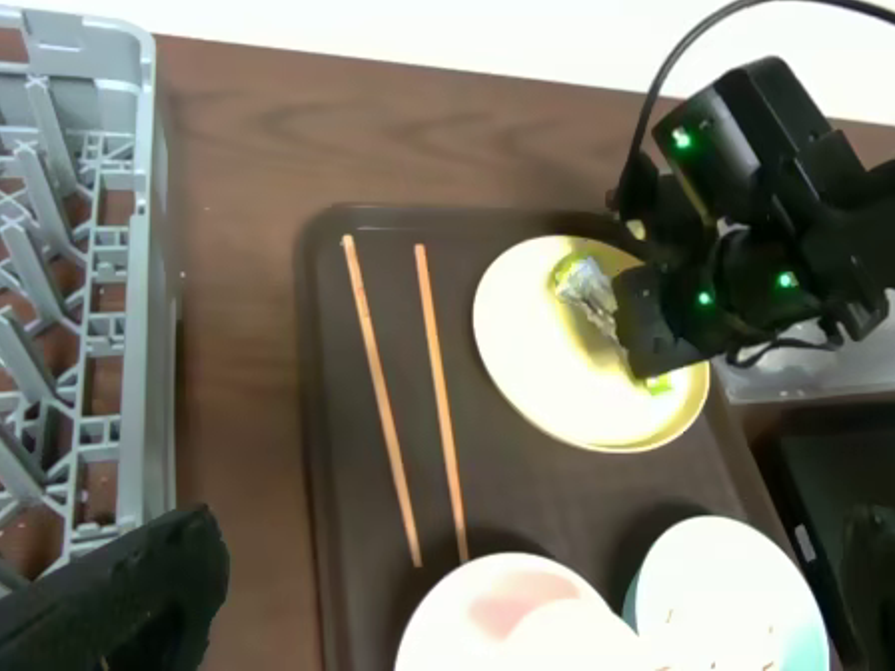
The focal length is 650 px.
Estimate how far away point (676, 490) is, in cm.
44.3
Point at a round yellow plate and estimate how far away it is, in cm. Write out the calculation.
Position in the image: (556, 368)
Edge pixels: (518, 246), (649, 448)
Apparent size = sqrt((649 - 518)^2 + (448 - 246)^2) = 241 px
True size: about 18.0 cm
Depth = focal length * true size / apparent size = 650 * 18.0 / 241 = 48.5 cm
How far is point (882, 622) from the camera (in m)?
0.081
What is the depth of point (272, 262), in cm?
45.0
